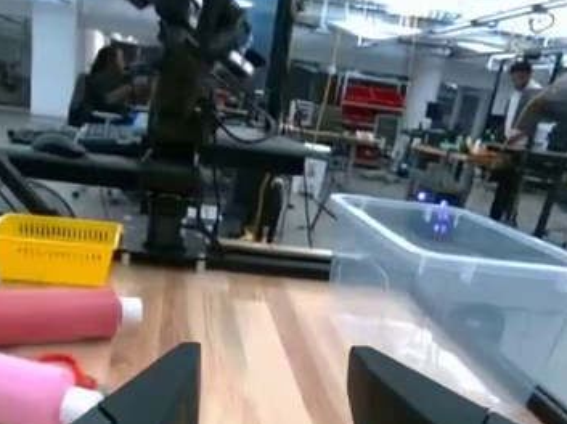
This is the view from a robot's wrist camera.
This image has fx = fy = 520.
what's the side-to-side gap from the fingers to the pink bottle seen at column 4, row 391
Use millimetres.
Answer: left: 165 mm
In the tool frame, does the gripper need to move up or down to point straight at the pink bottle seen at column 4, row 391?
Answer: down
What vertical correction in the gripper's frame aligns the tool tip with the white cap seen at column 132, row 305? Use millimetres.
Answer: down: 157 mm
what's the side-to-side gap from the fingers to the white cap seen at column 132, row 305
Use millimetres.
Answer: left: 108 mm
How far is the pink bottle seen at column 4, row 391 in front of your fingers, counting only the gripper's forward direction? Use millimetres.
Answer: ~209 mm
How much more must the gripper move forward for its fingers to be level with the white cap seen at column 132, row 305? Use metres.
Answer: ~0.39 m
